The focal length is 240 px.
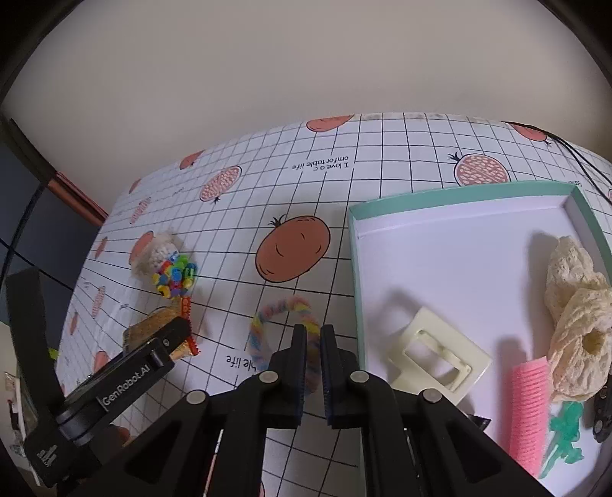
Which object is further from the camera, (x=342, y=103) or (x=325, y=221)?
(x=342, y=103)

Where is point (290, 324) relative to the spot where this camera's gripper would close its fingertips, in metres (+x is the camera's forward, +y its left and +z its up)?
(0.044, 0.016, -0.005)

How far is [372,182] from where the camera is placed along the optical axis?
0.21 meters

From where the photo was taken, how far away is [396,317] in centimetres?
14.7

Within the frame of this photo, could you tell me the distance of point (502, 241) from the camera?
0.448 feet

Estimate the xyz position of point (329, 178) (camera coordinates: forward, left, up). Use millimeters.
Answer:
(229, -20, 94)

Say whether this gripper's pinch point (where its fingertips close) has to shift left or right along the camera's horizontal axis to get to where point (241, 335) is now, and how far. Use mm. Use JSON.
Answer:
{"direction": "left", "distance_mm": 58}

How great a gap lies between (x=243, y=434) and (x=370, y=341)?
0.11 metres

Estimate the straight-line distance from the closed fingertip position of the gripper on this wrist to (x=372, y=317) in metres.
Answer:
0.05

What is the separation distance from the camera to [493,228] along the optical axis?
0.471 feet

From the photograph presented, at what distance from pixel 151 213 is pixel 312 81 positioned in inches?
14.31

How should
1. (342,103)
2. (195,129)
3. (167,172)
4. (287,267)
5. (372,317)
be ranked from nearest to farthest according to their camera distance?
(372,317)
(287,267)
(342,103)
(195,129)
(167,172)

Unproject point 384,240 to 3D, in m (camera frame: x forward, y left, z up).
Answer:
(0.173, -0.057, 0.022)

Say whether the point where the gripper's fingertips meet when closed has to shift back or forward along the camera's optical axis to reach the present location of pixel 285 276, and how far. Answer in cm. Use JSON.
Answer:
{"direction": "forward", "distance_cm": 6.5}

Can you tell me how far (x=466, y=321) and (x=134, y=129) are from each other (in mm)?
766

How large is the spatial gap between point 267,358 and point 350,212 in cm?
12.3

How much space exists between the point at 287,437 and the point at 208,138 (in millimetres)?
505

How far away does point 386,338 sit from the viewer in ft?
0.47

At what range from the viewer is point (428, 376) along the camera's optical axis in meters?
0.10

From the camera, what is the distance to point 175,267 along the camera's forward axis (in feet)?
0.68

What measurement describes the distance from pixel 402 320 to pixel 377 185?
0.13 meters

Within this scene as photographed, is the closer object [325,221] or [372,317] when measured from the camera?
[372,317]

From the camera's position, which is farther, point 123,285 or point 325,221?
point 123,285

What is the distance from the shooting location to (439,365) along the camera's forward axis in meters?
0.12

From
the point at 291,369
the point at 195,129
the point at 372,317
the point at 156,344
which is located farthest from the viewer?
the point at 195,129

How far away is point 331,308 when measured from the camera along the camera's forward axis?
168 mm

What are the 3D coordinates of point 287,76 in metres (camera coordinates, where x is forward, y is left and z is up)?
(0.269, 0.034, 0.297)
